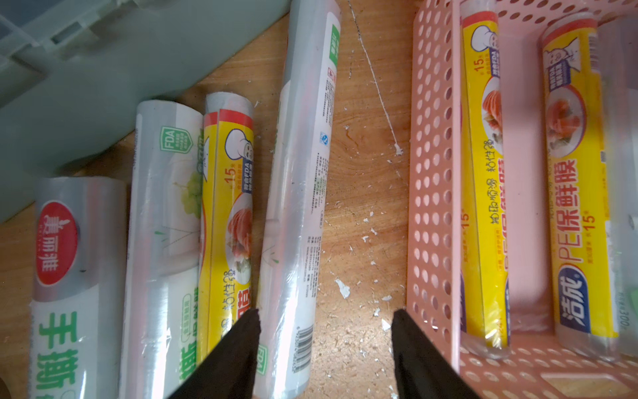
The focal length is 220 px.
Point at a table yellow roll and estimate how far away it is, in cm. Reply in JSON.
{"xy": [227, 214], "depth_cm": 17.4}
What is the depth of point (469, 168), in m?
0.20
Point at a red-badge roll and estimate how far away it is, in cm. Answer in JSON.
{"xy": [75, 276], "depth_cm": 15.3}
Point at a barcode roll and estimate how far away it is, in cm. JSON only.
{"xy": [296, 193], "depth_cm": 17.2}
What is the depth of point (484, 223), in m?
0.19
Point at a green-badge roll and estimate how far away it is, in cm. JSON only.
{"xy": [162, 224], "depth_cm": 16.1}
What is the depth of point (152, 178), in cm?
16.3
